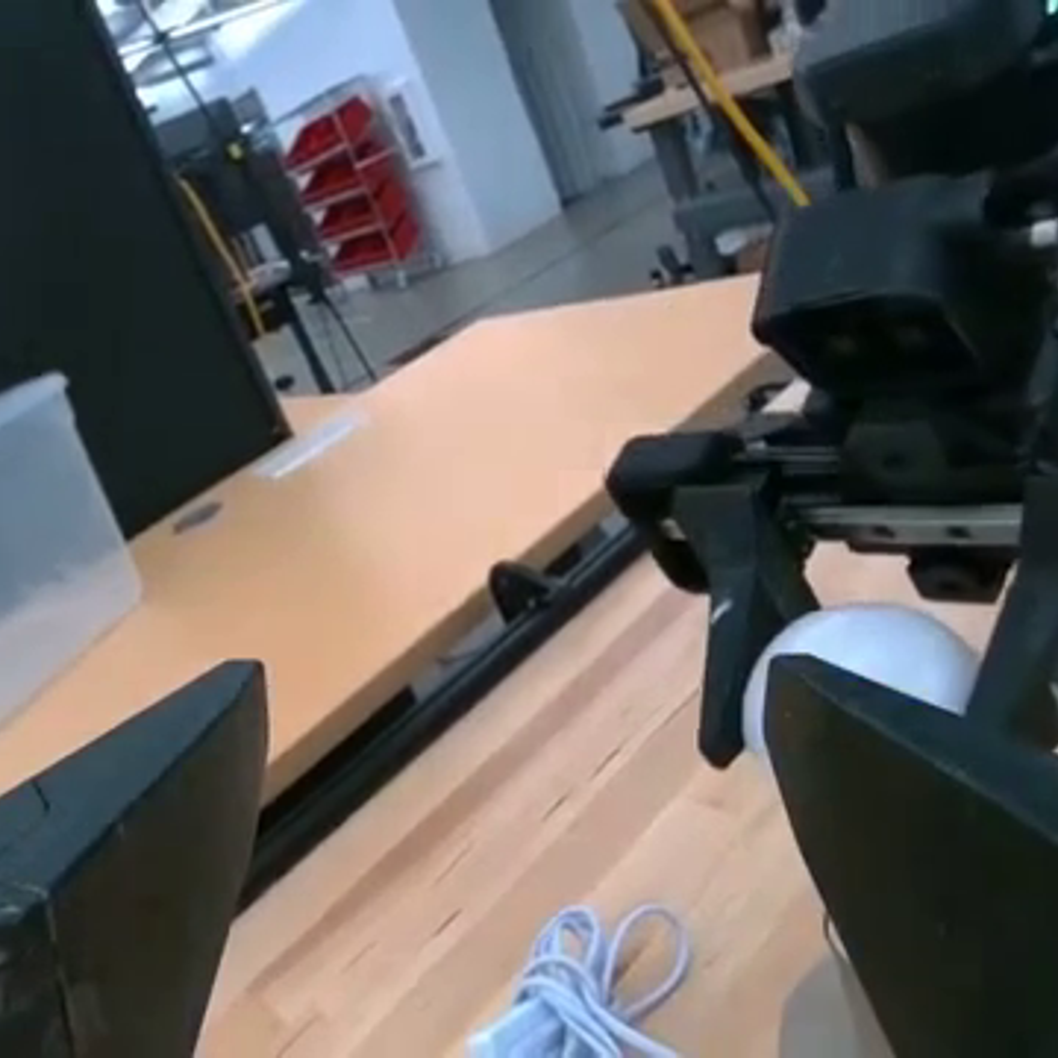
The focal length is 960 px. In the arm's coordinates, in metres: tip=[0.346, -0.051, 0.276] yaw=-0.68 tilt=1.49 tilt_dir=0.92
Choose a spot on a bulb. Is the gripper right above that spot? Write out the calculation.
Bulb: at (894, 653)
Spot straight below the gripper: below the image
Offset right in the image: about 0.075 m
Offset up in the image: about 0.100 m
Image right, in the arm's axes = (cos(yaw), sin(yaw)) = (cos(-0.68), sin(-0.68)) = (0.778, -0.629)
Image up, in the arm's axes = (-sin(yaw), cos(yaw)) = (0.629, 0.778)
Move = offset right * image right + offset up * image up = 0.075 * (0.778, -0.629) + 0.100 * (0.629, 0.778) = (0.121, 0.031) m
Goal = tip + move = (0.346, -0.051) + (0.121, 0.031) = (0.467, -0.020) m
Length of the move = sqrt(0.121^2 + 0.031^2) = 0.125 m
Lined up (within 0.02 m)? 0.125 >= 0.02, so no
